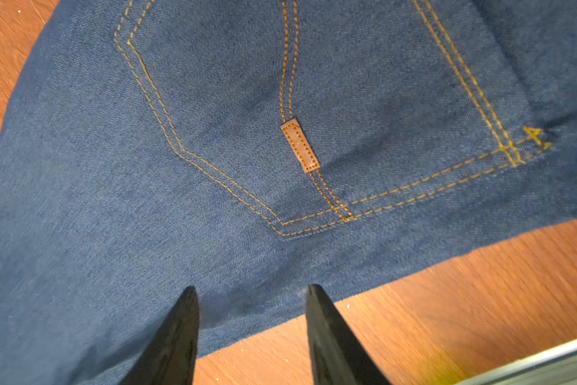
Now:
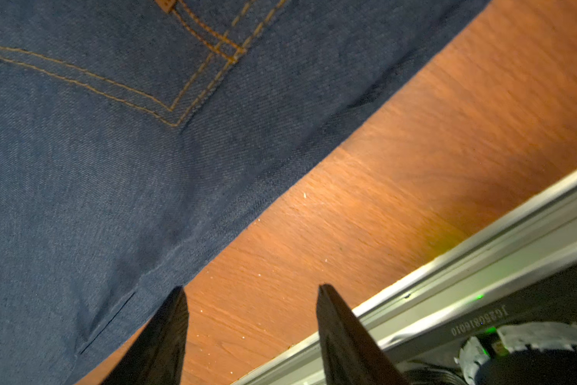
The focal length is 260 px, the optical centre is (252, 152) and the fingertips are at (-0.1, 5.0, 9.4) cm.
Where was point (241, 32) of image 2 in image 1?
[357, 209]
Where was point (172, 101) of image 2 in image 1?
[286, 219]
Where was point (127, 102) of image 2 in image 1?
[250, 206]
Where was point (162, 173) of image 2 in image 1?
[252, 258]
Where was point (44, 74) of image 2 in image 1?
[200, 171]
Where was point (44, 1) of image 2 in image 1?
[229, 139]
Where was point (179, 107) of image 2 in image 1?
[292, 226]
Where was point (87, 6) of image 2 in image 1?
[255, 151]
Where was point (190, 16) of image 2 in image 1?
[322, 183]
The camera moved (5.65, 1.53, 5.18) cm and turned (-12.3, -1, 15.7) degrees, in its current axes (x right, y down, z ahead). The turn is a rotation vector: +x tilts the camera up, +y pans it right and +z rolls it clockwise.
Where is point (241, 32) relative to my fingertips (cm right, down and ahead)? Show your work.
In image 1: (357, 209)
Lens distortion: small
Without the rotation = (357, 209) rotated by (12.3, 1, -15.7) degrees = (365, 122)
Disparity in x = 365 − 241 = 124 px
Pixels from centre = 365 − 252 = 113 px
Depth = (focal length × move right − pixels from centre × move ahead) ÷ disparity = (260 × 5.65 − 113 × 5.18) ÷ 124 = (1469 − 585.34) ÷ 124 = 883.66 ÷ 124 = 7.1 cm
Right of the camera ≈ -0.3 cm
Down from the camera ≈ -3.1 cm
From the fingertips = (right, down, depth) − fingertips = (-0.3, -3.1, 7.1) − (-0.1, 5.0, 9.4) = (-0.2, -8.1, -2.3) cm
Between the fingers? no
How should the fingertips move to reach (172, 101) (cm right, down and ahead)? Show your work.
In image 1: (286, 219)
Lens distortion: small
Without the rotation = (286, 219) rotated by (12.3, 1, -15.7) degrees = (299, 151)
Disparity in x = 299 − 172 = 127 px
Pixels from centre = 299 − 252 = 47 px
Depth = (focal length × move right − pixels from centre × move ahead) ÷ disparity = (260 × 5.65 − 47 × 5.18) ÷ 127 = (1469 − 243.46) ÷ 127 = 1225.54 ÷ 127 = 9.6 cm
Right of the camera = (x − centre x) × depth ÷ focal length = (172 − 252) × 9.6 ÷ 260 = -3.0 cm
Down from the camera = (y − centre y) × depth ÷ focal length = (101 − 152) × 9.6 ÷ 260 = -1.9 cm
From the fingertips = (right, down, depth) − fingertips = (-3.0, -1.9, 9.6) − (-0.1, 5.0, 9.4) = (-2.9, -6.9, 0.2) cm
Between the fingers? no
